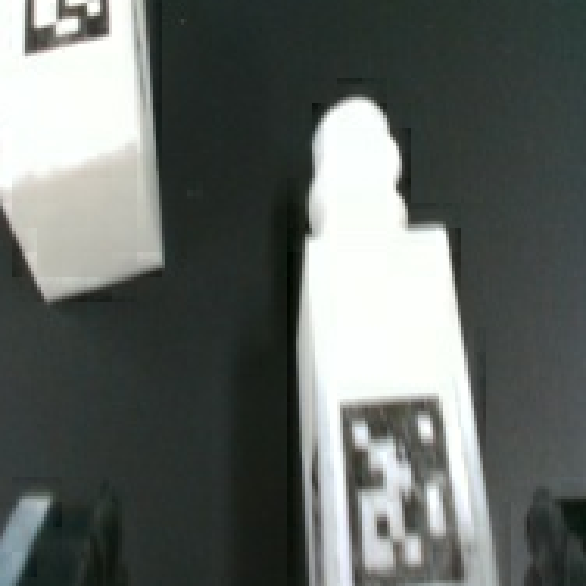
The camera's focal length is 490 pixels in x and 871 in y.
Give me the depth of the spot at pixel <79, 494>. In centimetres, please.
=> 11.8 centimetres.
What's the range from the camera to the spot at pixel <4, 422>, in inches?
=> 4.8 inches.
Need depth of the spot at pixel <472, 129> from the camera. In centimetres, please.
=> 15.3 centimetres.
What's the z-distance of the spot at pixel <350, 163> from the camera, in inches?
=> 4.6 inches.
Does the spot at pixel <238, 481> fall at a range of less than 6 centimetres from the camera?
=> Nope.
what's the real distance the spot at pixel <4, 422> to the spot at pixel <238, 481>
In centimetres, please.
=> 5.8 centimetres.
